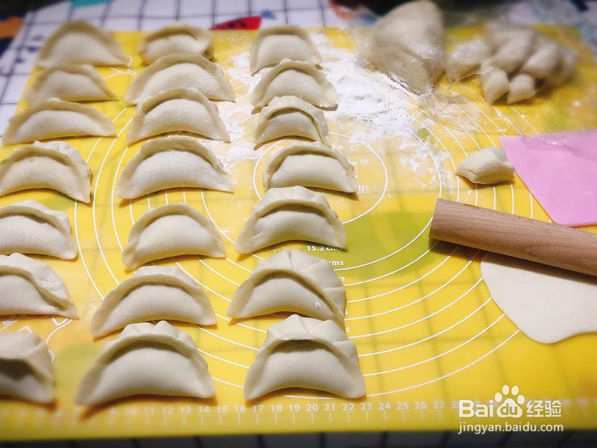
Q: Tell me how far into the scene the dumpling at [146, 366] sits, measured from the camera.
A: 0.485 m
